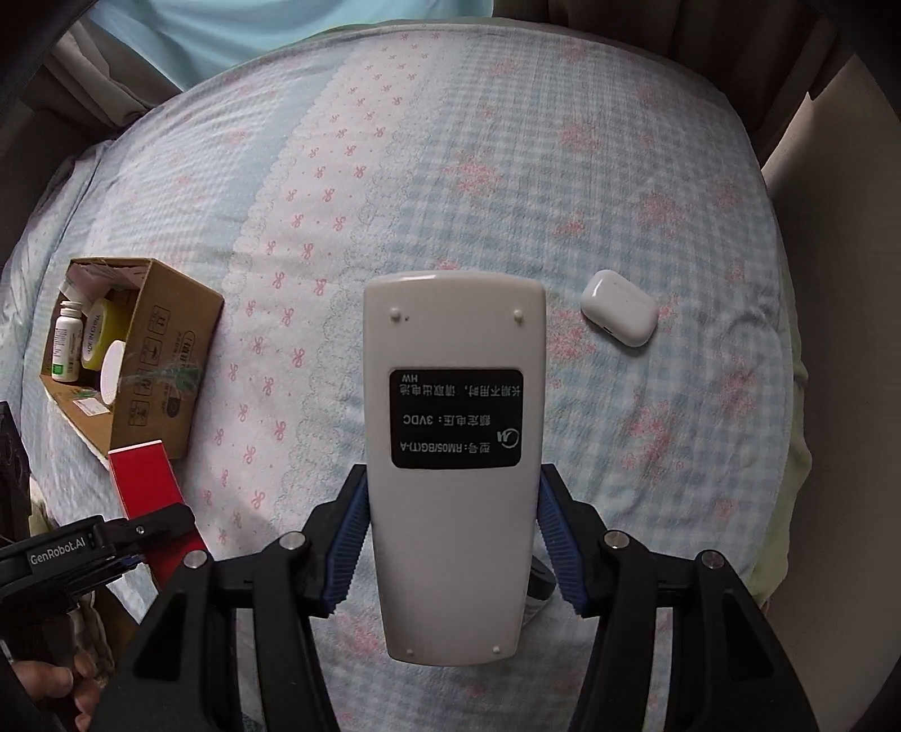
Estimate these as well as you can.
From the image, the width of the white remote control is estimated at 5.1 cm.
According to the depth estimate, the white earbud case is 20.8 cm from the camera.
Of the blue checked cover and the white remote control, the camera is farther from the blue checked cover.
